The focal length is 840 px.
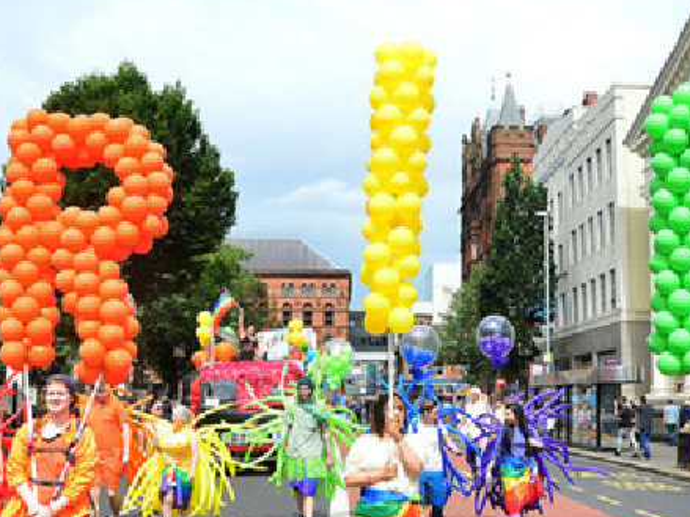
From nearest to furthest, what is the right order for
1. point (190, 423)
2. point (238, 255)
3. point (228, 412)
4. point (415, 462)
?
point (415, 462) → point (190, 423) → point (228, 412) → point (238, 255)

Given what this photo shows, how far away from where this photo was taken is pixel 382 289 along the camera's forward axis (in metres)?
6.55

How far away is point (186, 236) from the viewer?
118 ft

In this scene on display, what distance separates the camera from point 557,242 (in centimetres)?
5425

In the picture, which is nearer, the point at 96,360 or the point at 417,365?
the point at 96,360

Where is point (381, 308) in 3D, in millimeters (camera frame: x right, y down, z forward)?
(280, 396, 6498)

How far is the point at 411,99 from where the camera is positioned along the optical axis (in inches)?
268

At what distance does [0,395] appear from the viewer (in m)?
7.04

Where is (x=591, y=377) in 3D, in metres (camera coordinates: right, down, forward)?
(8.46, 4.12, 28.57)

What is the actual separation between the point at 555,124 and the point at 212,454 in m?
55.2

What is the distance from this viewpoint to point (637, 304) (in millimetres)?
41633

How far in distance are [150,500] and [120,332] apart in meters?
3.20

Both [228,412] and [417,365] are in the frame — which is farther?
[228,412]

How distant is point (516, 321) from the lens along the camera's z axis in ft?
165

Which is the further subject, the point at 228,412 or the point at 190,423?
the point at 228,412

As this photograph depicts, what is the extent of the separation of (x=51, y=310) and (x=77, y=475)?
196 centimetres

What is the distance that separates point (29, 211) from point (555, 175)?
5189 cm

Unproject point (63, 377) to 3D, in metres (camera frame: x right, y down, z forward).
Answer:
(-1.89, 0.81, 5.63)

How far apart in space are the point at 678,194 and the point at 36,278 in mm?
5401

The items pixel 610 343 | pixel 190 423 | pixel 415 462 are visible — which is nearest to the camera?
pixel 415 462

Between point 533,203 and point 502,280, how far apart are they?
209 inches

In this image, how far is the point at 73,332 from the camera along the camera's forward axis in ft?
118

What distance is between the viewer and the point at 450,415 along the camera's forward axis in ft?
34.9
